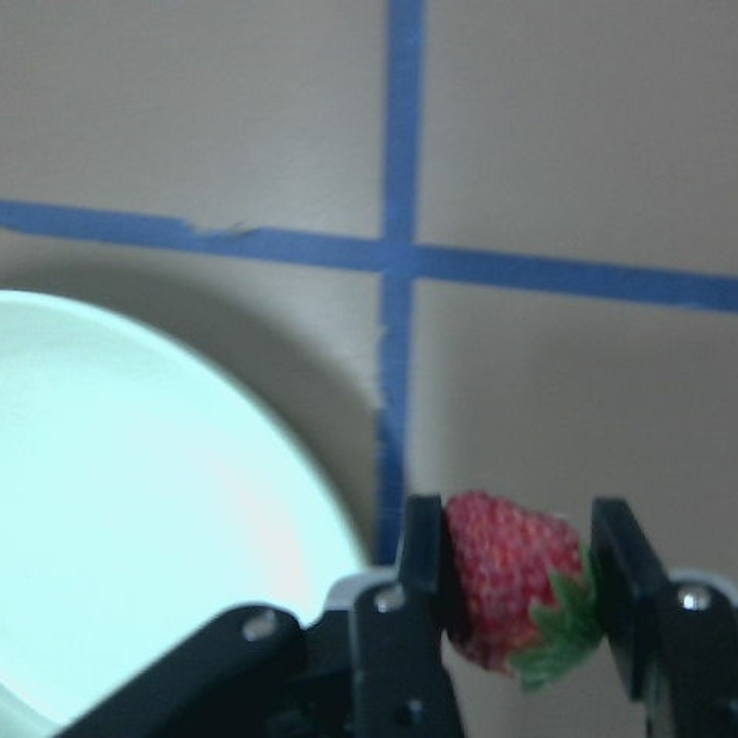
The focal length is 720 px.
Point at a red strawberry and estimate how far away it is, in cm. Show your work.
Location: (520, 560)
Endpoints: (521, 508), (526, 688)
Apparent size = sqrt((526 - 521)^2 + (688 - 508)^2) = 180 px
Actual size ≈ 3.1 cm
Depth = focal length * actual size / apparent size = 720 * 3.1 / 180 = 12.4 cm
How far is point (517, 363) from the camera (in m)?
0.203
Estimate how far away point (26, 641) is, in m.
0.261
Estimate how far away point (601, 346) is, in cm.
19.8
